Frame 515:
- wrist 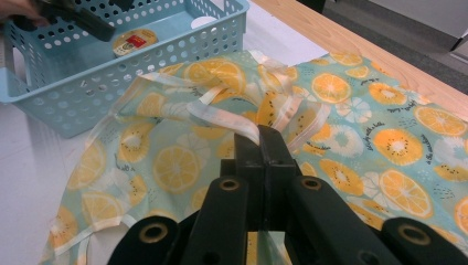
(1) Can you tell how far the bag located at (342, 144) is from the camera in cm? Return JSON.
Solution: {"estimate_cm": 27.1}
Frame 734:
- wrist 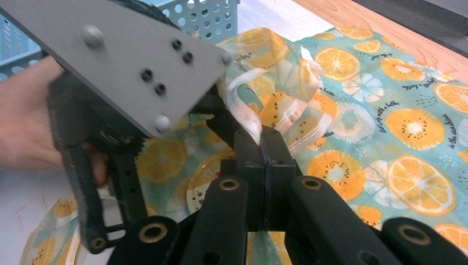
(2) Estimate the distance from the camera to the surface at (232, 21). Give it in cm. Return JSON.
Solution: {"estimate_cm": 30.6}
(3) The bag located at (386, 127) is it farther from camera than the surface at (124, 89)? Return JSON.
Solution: {"estimate": true}
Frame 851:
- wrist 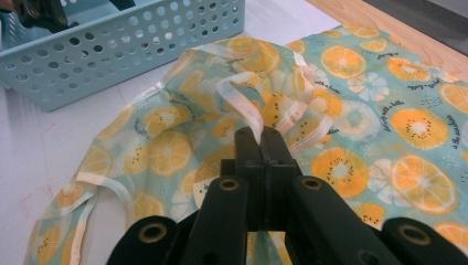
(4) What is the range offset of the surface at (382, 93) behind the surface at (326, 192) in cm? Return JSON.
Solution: {"estimate_cm": 18.4}
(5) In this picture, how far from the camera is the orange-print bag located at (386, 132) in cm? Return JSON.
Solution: {"estimate_cm": 23.0}
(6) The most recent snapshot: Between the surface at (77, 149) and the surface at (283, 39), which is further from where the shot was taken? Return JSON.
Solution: {"estimate": "surface at (283, 39)"}
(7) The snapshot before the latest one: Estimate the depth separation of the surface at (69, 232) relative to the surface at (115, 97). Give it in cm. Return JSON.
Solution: {"estimate_cm": 10.7}
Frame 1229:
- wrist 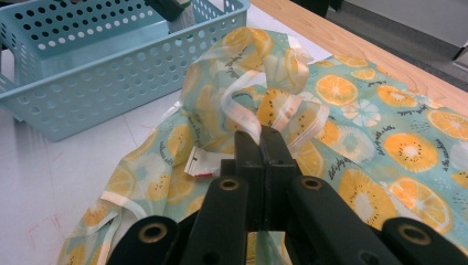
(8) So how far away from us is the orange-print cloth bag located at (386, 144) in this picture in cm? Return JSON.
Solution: {"estimate_cm": 25.2}
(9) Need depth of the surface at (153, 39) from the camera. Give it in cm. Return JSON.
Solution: {"estimate_cm": 40.7}
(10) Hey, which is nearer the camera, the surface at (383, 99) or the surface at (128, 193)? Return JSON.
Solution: {"estimate": "surface at (128, 193)"}
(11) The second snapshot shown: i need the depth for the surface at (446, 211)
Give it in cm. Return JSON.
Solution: {"estimate_cm": 18.9}
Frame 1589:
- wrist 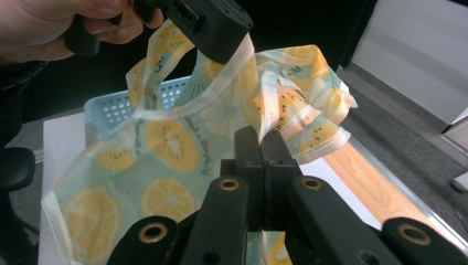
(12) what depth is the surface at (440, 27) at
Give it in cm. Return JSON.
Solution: {"estimate_cm": 127.6}
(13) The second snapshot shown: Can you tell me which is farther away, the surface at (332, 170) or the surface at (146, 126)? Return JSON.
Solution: {"estimate": "surface at (332, 170)"}
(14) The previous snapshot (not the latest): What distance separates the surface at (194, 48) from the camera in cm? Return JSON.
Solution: {"estimate_cm": 29.1}
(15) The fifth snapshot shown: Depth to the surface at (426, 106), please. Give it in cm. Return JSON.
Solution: {"estimate_cm": 145.4}
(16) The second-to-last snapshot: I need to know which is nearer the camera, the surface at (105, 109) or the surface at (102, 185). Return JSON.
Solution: {"estimate": "surface at (102, 185)"}
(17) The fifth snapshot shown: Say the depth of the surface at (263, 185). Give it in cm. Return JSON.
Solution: {"estimate_cm": 8.1}
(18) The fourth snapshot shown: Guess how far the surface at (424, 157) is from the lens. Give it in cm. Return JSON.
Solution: {"estimate_cm": 24.0}
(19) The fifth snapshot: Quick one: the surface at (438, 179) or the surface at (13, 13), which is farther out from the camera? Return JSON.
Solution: {"estimate": "surface at (438, 179)"}
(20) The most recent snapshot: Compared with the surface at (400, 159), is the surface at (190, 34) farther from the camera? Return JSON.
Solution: {"estimate": false}
